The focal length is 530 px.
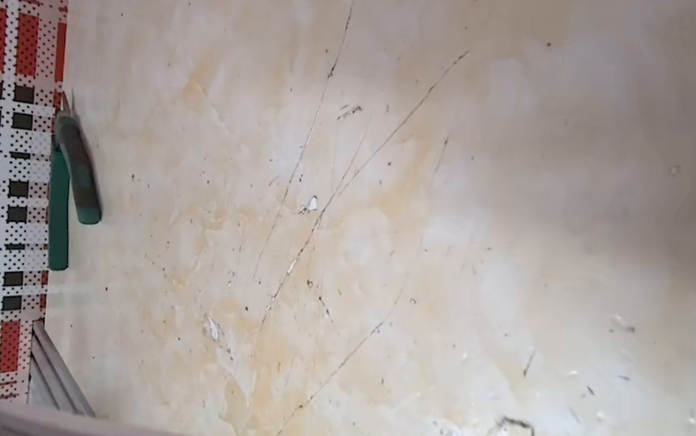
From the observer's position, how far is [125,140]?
1.455ft

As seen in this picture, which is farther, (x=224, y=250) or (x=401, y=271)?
(x=224, y=250)

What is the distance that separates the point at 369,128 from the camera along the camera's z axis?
224 mm

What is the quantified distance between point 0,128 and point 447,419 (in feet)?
2.175

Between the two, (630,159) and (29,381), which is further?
(29,381)

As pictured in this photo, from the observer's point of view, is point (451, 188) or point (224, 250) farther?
point (224, 250)

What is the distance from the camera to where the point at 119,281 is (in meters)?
0.447

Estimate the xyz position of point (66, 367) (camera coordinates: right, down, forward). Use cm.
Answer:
(-31.7, 15.7, 57.4)

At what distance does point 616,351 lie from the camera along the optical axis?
0.149m

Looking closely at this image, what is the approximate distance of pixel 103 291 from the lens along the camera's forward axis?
1.569 ft

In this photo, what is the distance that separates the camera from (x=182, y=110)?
1.180ft

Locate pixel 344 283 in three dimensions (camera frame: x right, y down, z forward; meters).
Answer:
(-0.002, 0.027, 0.233)

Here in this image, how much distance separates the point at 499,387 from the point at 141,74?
1.198 ft

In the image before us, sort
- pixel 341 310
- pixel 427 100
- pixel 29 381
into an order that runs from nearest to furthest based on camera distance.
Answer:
pixel 427 100
pixel 341 310
pixel 29 381

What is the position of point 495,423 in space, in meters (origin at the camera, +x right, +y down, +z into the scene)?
(0.048, 0.064, 0.176)

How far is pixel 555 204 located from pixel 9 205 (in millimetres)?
696

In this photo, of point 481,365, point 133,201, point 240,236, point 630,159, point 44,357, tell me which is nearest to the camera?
point 630,159

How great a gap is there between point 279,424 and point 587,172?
18.8 cm

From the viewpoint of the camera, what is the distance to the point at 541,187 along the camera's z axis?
16.6 centimetres

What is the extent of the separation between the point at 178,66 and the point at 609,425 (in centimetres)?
32.9

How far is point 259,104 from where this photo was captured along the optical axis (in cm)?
28.8

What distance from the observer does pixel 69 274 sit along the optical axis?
1.857 feet

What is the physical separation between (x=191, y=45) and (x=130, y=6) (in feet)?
0.437
